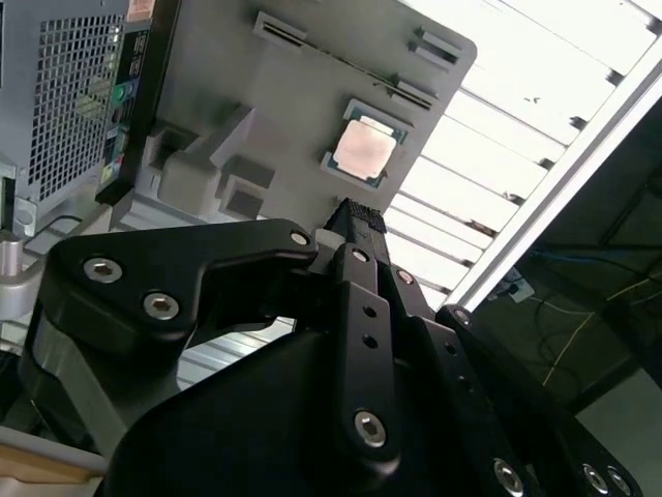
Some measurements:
Operator: Please verify whether the lens is less than 20 inches from the surface at 149,125.
Robot: yes
Operator: Depth reading at the surface at 123,403? Tell me briefly.
Robot: 2.6 inches from the camera.
Operator: Which one is farther, camera-wise: the surface at 521,182 or the surface at 472,435? Tell me briefly.
Robot: The more distant is the surface at 521,182.
Operator: Which one is more distant from the lens: the surface at 25,51 or the surface at 309,245? Tell me briefly.
Robot: The surface at 25,51 is deeper.
Operator: What's the distance to the surface at 460,254 from the camera position? Tell me briefly.
Robot: That's 16.3 inches.
